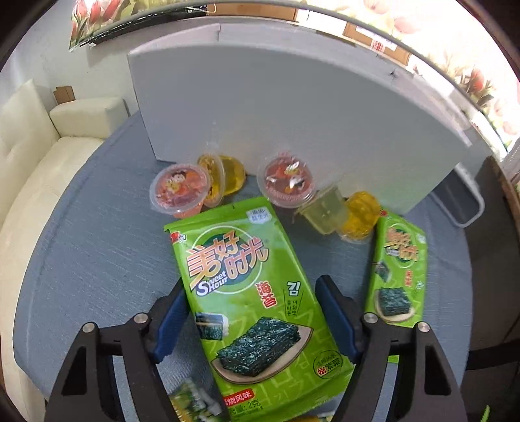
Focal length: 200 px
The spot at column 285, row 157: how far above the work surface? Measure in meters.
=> Measured up from the work surface, the spot at column 285, row 157 is at 0.035m.
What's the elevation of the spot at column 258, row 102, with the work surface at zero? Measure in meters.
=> The spot at column 258, row 102 is 0.078m above the work surface.
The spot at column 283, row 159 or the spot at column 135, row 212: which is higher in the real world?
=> The one that's higher is the spot at column 283, row 159.
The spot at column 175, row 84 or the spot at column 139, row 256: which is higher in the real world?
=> Of the spot at column 175, row 84 and the spot at column 139, row 256, the spot at column 175, row 84 is higher.
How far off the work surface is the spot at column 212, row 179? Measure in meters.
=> Relative to the work surface, the height of the spot at column 212, row 179 is 0.028m.
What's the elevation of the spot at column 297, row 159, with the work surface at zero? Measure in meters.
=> Relative to the work surface, the height of the spot at column 297, row 159 is 0.035m.
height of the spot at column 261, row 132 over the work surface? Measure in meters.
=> The spot at column 261, row 132 is 0.052m above the work surface.
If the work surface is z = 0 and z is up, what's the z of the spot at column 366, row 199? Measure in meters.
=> The spot at column 366, row 199 is 0.029m above the work surface.
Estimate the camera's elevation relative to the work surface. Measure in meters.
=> The camera is 0.143m above the work surface.
